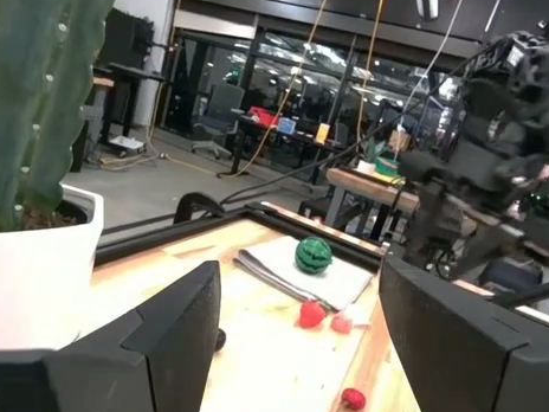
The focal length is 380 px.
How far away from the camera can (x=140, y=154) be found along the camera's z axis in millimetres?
4232

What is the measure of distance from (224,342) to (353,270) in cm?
36.6

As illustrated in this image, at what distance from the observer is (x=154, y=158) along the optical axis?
4.365m

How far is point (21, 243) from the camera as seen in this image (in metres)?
0.222

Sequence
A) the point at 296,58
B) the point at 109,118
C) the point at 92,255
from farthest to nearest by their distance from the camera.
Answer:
the point at 296,58, the point at 109,118, the point at 92,255

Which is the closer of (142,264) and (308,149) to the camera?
(142,264)

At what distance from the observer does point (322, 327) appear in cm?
50.3

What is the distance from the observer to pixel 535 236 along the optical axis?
375mm

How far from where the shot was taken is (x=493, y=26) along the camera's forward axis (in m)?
4.026

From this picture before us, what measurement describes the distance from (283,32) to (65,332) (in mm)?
4912

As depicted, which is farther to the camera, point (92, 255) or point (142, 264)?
point (142, 264)

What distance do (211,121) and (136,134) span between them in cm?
94.0

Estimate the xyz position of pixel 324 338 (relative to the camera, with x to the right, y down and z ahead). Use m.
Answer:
(0.062, 0.165, 0.479)

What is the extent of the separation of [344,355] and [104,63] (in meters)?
3.879

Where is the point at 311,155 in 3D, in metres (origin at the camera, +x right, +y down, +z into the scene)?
(0.405, -0.550, 4.224)

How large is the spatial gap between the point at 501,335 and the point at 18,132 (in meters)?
0.264

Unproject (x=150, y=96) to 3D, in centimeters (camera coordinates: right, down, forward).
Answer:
(-147.9, -130.7, 453.3)

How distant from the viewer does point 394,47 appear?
4.361m

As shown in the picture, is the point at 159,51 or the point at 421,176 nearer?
the point at 421,176

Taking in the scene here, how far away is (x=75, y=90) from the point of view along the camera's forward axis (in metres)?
0.253

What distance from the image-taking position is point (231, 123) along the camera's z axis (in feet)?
15.891

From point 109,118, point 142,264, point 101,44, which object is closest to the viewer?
point 101,44

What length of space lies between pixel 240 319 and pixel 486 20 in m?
4.714
